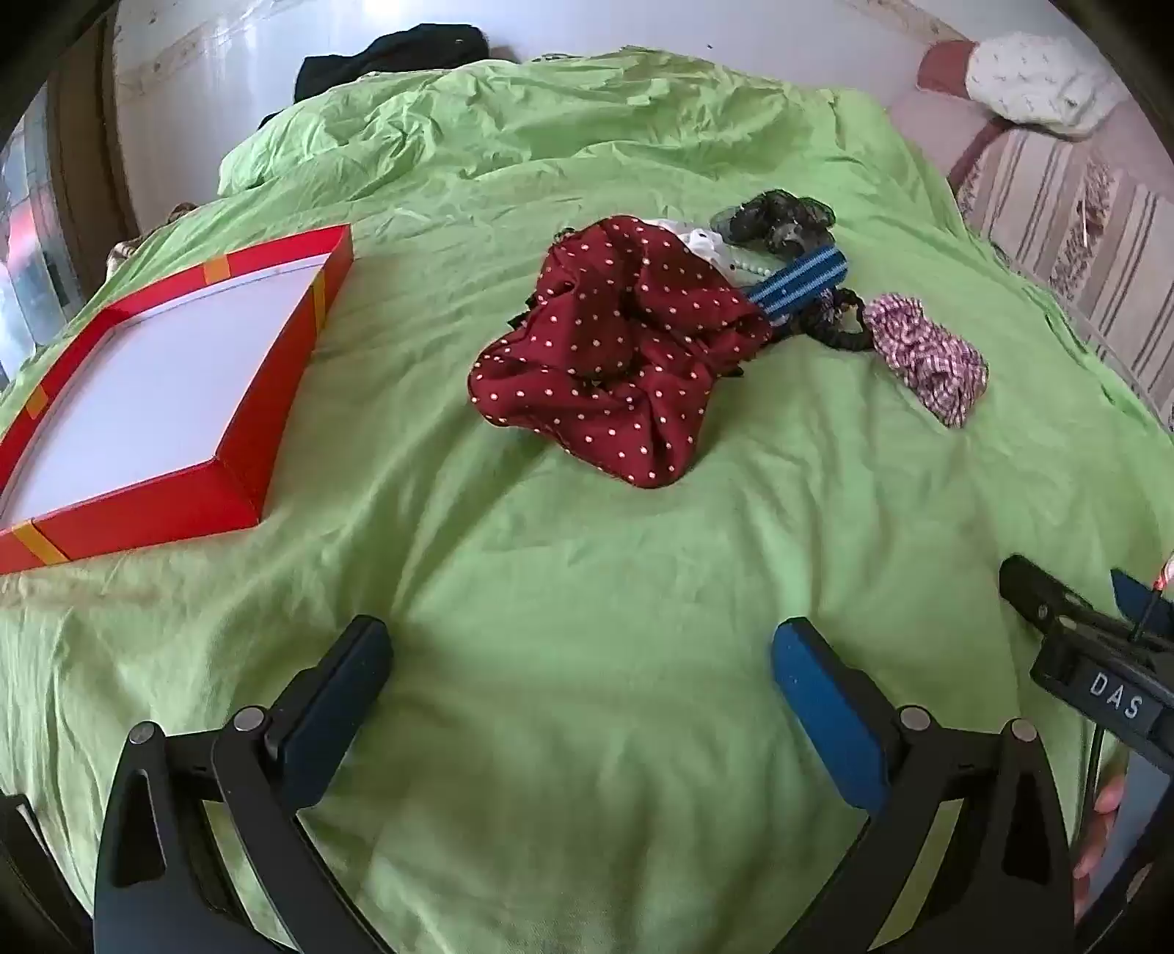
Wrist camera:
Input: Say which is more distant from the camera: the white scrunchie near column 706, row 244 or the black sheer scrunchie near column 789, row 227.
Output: black sheer scrunchie
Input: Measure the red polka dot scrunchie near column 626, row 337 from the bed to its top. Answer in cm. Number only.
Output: 5
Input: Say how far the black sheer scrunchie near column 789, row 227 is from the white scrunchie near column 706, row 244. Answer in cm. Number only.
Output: 11
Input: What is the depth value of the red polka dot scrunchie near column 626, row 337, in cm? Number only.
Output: 13
